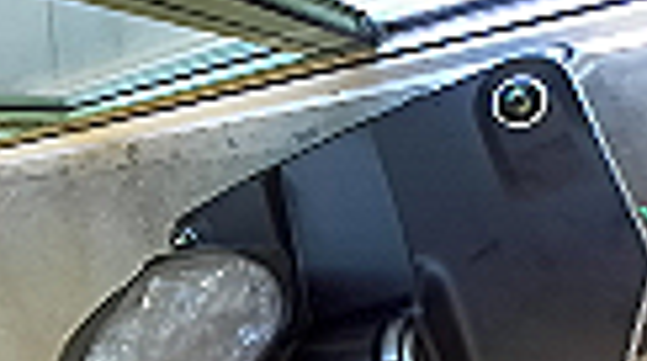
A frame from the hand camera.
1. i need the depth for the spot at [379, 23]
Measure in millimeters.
846 millimeters
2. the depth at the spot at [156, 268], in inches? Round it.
20 inches
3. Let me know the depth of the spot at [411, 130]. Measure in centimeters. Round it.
57 centimeters
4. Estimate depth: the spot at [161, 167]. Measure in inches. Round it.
47 inches
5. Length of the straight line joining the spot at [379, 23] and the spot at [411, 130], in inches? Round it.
14 inches
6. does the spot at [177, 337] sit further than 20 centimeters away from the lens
yes
